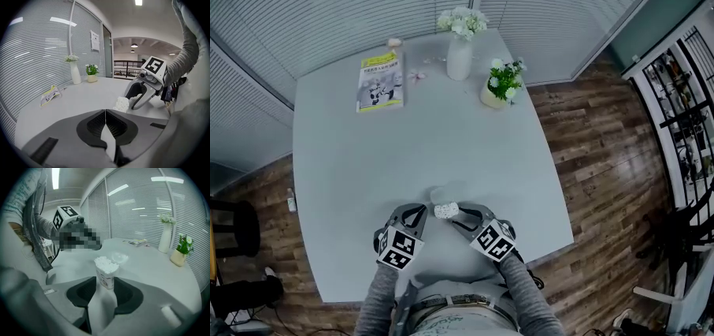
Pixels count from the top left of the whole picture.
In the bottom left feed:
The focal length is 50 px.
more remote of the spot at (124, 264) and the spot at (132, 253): the spot at (132, 253)
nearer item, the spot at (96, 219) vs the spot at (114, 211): the spot at (114, 211)
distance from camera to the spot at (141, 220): 22.3 inches
